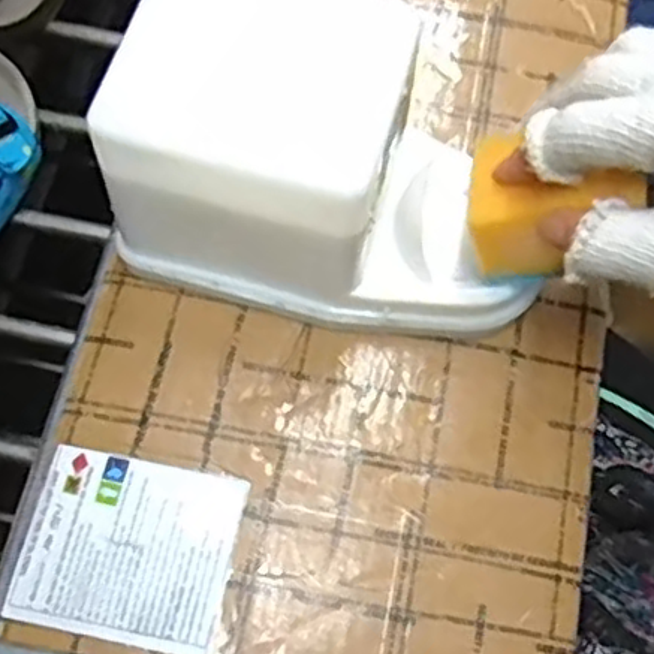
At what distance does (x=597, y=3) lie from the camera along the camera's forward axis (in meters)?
0.50

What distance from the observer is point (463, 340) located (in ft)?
1.34

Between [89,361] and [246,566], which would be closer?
[246,566]

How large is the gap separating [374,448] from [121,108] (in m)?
0.17

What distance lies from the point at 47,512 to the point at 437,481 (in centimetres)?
16.7

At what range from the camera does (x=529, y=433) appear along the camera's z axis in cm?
39.1

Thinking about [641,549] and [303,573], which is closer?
[303,573]

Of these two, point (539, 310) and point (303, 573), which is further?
point (539, 310)

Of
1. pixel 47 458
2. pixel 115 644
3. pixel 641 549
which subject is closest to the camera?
pixel 115 644

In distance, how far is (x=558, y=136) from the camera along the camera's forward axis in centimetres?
32.8

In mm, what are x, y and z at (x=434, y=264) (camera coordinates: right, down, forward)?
(48, -27, 396)

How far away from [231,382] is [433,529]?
11.0 centimetres

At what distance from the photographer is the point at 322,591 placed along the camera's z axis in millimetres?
354

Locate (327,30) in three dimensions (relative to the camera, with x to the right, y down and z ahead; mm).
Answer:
(0, -114, 355)

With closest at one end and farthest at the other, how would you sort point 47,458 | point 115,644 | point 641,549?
point 115,644 → point 47,458 → point 641,549

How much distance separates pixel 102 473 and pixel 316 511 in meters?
0.09

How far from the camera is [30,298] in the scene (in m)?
0.77

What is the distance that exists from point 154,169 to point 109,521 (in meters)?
0.14

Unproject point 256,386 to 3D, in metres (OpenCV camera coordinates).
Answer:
(-0.031, 0.027, 0.393)

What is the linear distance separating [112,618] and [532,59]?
0.35 meters

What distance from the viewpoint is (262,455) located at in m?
0.38

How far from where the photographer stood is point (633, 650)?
14.64 inches

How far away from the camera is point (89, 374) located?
395 millimetres
